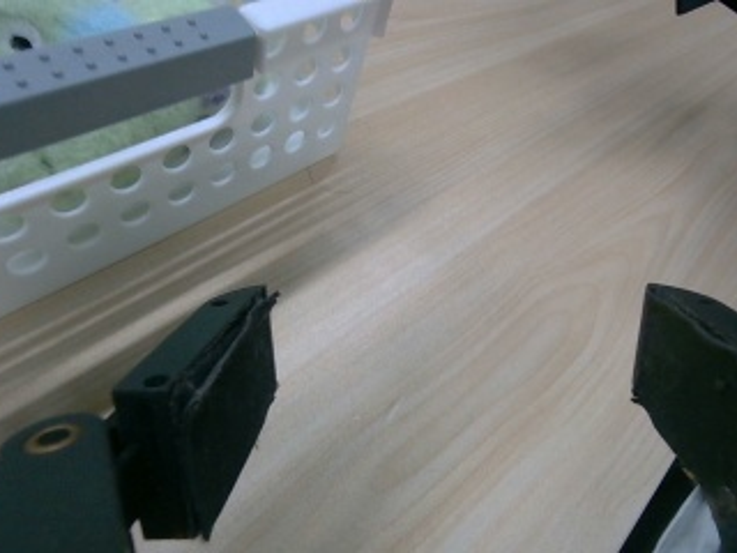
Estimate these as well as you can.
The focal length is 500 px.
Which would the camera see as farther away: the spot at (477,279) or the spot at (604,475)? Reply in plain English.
The spot at (477,279).
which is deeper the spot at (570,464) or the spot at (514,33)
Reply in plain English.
Farther: the spot at (514,33)
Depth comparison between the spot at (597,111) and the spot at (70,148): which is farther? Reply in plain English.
The spot at (597,111) sits farther back.
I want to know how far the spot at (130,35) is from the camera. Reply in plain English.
Close to 105 millimeters.
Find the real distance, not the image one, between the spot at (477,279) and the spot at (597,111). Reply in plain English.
Close to 157 millimeters.
